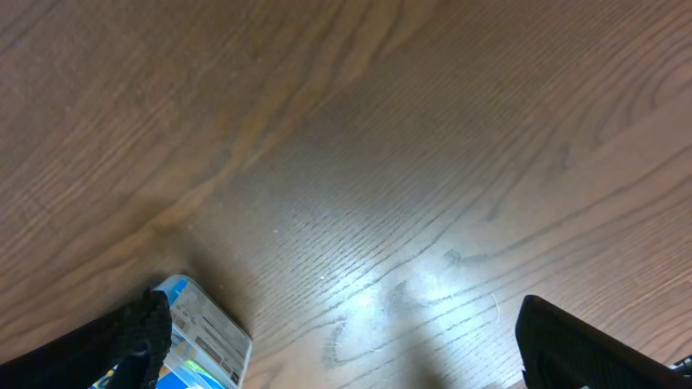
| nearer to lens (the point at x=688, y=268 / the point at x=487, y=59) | The point at x=487, y=59 |
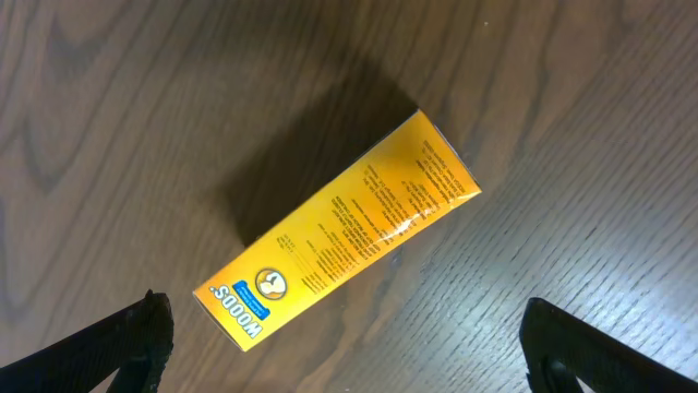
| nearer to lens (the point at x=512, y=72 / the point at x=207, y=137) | The point at x=512, y=72 |
